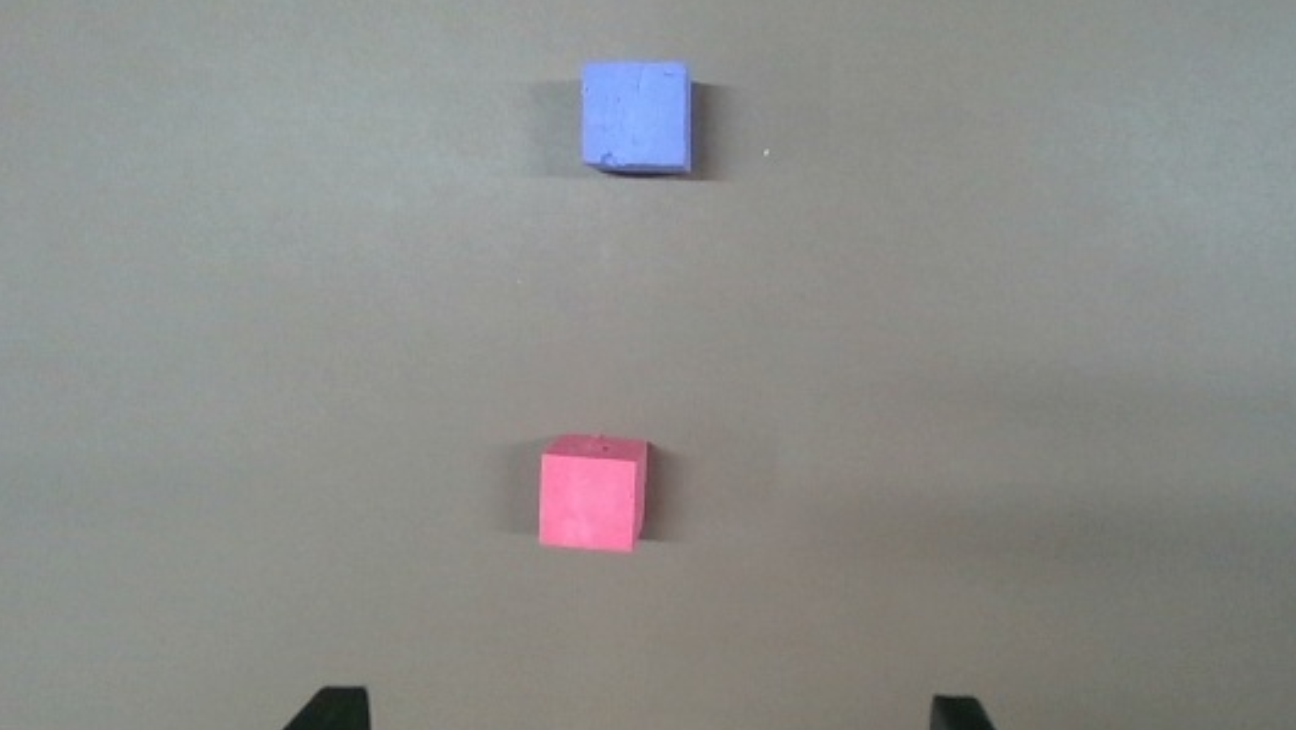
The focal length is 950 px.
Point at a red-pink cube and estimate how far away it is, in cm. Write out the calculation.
Location: (591, 477)
Endpoints: (540, 488), (642, 496)
Span in pixels = √((642 - 540)² + (496 - 488)²) = 102 px
Real span ≈ 6.5 cm
Depth = focal length · real span / span in pixels = 950 · 6.5 / 102 = 60.5 cm
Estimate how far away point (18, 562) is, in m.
0.68
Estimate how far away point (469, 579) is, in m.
0.67
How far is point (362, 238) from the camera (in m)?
0.63
